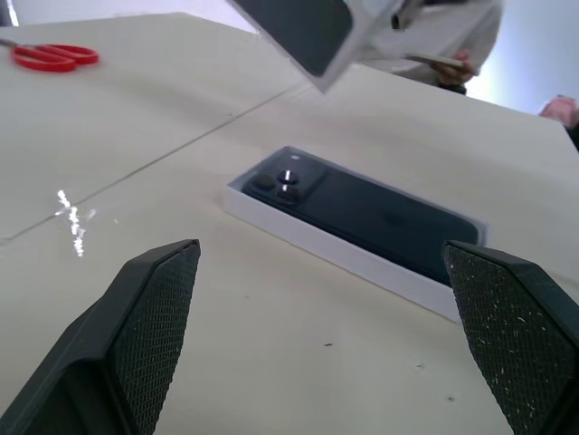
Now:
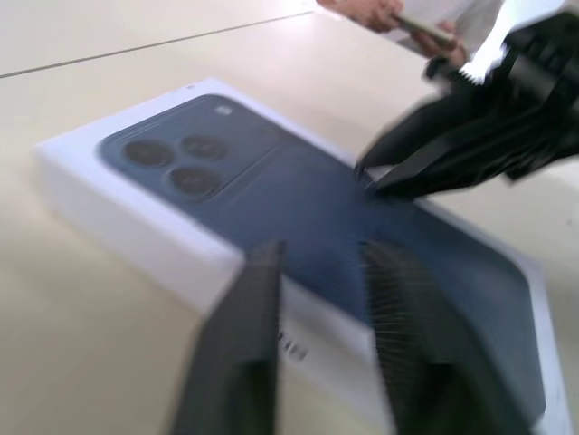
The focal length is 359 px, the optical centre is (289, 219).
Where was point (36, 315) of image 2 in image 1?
[185, 236]
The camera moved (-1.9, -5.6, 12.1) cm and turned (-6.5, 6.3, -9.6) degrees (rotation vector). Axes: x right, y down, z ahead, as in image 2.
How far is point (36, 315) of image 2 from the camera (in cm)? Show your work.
Same point in image 1: (185, 236)
Lens distortion: small
Corrected for the turn = (185, 236) rotated by (6.5, -6.3, 9.6) degrees = (142, 173)
Shift in y = 173 - 315 = -142 px
Pixels from centre = 173 - 219 = -46 px
Depth = (focal length * move down - pixels from centre * move ahead) / shift = (359 * (-5.6) - (-46) * 12.1) / (-142) = (-2010.4 - (-556.6)) / (-142) = -1453.8 / (-142) = 10.2 cm
